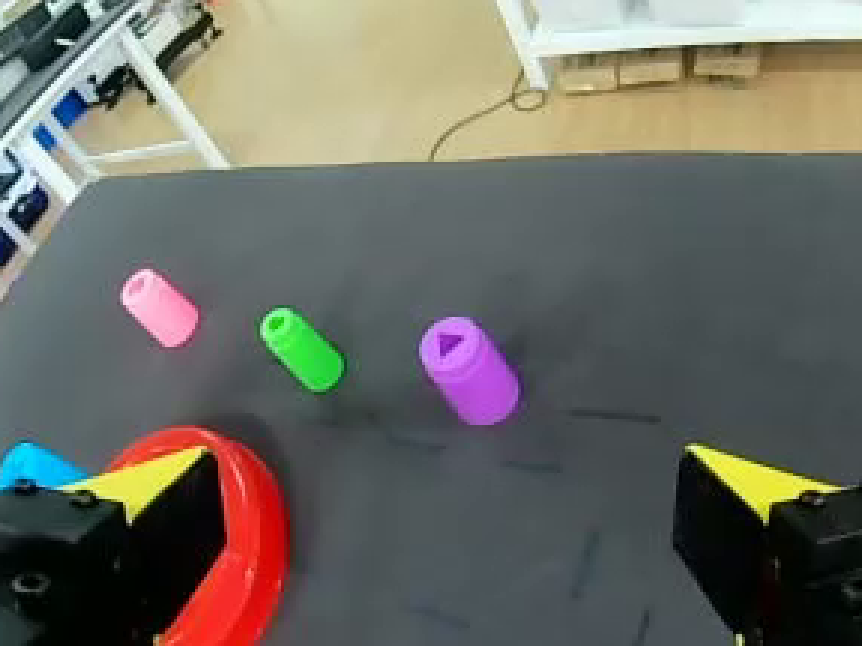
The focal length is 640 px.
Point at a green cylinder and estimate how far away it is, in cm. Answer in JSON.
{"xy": [288, 333], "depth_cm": 34.5}
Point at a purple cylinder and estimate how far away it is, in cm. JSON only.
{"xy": [462, 360], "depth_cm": 28.3}
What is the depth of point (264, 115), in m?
2.380
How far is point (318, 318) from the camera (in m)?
0.416
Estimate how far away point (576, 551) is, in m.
0.252
